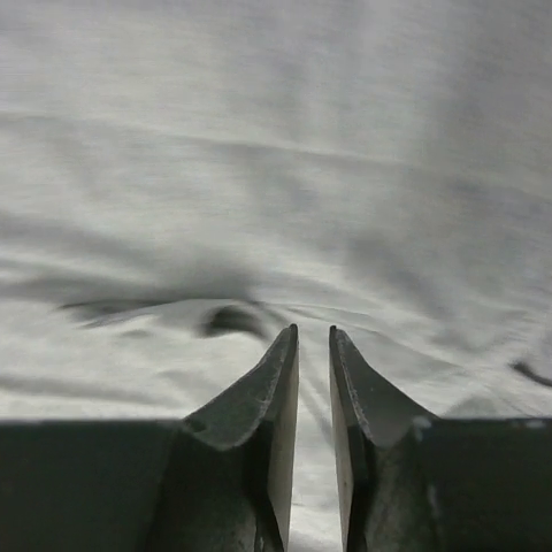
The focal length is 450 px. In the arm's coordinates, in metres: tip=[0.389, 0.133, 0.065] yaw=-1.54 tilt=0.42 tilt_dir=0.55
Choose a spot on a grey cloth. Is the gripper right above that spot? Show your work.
Grey cloth: at (408, 173)
Spot straight below the gripper: (339, 269)
Error right in the image ≈ 0.025 m
Error up in the image ≈ 0.043 m
Image right, in the arm's axes = (cos(yaw), sin(yaw)) = (cos(-1.54), sin(-1.54)) = (0.031, -1.000)
Image up, in the arm's axes = (-sin(yaw), cos(yaw)) = (1.000, 0.031)
Move = error right × image right + error up × image up = 0.025 × (0.031, -1.000) + 0.043 × (1.000, 0.031) = (0.044, -0.024) m
New position = tip + move = (0.389, 0.133) + (0.044, -0.024) = (0.433, 0.109) m
Length of the move = √(0.044² + (-0.024)²) = 0.050 m
Lined up (within 0.02 m)? 0.050 ≥ 0.02, so no
